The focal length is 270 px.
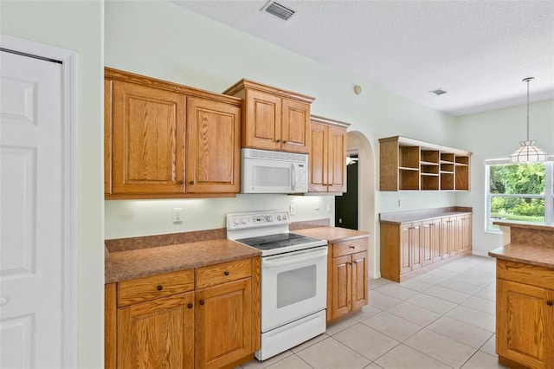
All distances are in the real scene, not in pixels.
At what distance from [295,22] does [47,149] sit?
238cm

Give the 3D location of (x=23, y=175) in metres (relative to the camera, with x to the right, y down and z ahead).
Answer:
(-1.19, -0.04, 1.28)

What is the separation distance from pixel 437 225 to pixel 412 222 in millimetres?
932

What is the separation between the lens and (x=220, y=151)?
7.71 feet

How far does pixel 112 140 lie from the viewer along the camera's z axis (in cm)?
186

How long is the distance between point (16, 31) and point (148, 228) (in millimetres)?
1527

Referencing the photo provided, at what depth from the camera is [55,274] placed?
4.37 ft

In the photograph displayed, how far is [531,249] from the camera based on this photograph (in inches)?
92.1

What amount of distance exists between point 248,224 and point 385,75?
2.98m

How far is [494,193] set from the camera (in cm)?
562

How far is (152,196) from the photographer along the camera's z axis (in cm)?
209

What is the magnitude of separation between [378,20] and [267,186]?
1.94m

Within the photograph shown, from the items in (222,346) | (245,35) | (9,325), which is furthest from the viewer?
(245,35)

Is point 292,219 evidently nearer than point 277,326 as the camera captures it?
No

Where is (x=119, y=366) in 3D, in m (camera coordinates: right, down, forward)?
(-0.95, 1.10, 1.63)

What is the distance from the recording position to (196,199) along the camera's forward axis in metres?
2.55

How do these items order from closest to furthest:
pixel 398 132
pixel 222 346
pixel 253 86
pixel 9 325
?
pixel 9 325 → pixel 222 346 → pixel 253 86 → pixel 398 132

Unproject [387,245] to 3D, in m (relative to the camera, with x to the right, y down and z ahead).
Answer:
(1.74, 0.96, 4.28)

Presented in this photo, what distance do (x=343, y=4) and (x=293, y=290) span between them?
2587mm

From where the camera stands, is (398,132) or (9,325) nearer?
(9,325)

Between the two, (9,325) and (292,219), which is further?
(292,219)

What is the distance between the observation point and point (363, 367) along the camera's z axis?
2.20 m

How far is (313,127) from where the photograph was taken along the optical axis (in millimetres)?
3035
